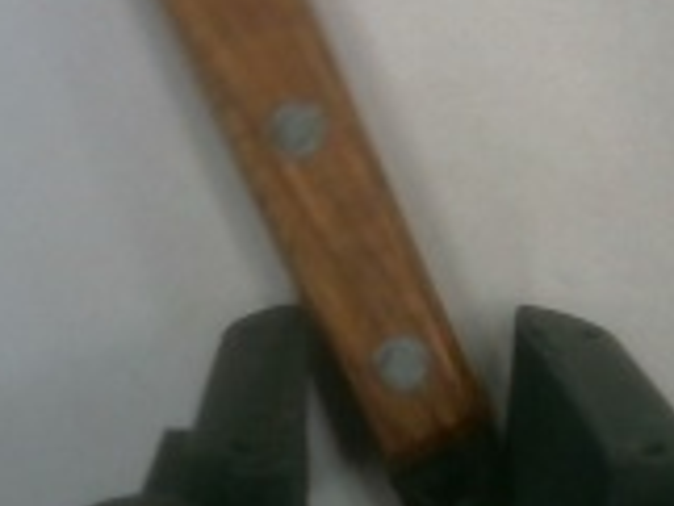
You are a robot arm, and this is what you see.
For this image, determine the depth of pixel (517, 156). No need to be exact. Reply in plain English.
About 110 mm.

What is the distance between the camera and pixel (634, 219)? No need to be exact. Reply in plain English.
About 111 mm from the camera.

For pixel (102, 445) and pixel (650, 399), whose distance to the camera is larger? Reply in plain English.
Probably pixel (102, 445).

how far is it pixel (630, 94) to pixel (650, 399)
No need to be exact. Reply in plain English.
Straight line: 47 mm.

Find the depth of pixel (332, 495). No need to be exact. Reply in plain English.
The camera is 111 mm from pixel (332, 495).

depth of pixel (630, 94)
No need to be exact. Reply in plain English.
110 mm, roughly.

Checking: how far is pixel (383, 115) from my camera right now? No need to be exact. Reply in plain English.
It's roughly 110 mm from the lens.

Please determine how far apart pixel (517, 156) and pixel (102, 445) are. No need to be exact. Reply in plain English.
It comes to 61 mm.

